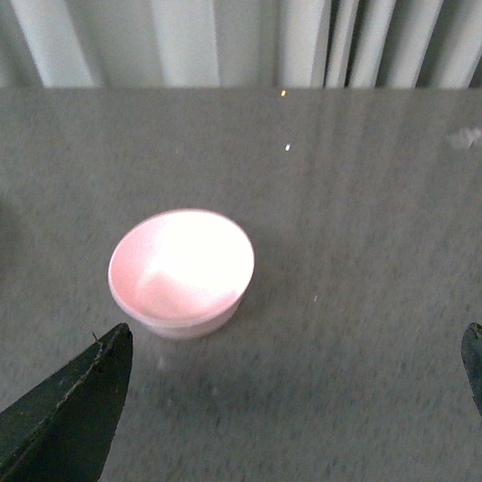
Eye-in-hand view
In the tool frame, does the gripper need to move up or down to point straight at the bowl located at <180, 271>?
down
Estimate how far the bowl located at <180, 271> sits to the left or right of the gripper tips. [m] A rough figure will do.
0.09 meters left
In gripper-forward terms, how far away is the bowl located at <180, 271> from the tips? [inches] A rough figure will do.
9 inches
